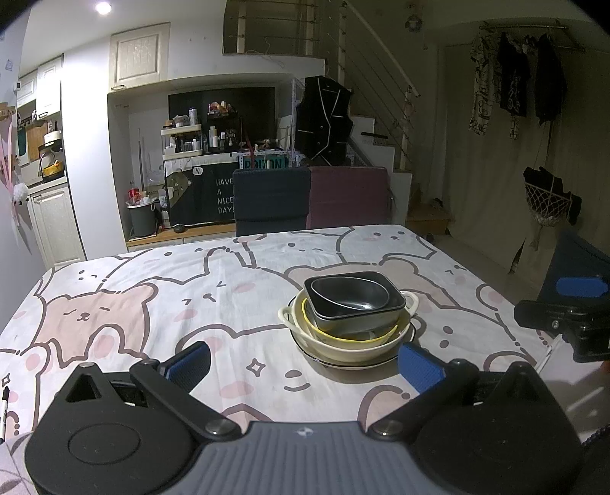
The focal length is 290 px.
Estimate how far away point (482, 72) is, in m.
1.42
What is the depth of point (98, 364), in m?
0.37
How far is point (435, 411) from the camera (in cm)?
6.6
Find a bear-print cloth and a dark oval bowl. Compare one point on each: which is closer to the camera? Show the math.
Bear-print cloth: at (113, 312), depth ≈ 48.7 cm
Dark oval bowl: at (361, 294), depth ≈ 43.1 cm
Depths: 43.1 < 48.7
Closer: dark oval bowl
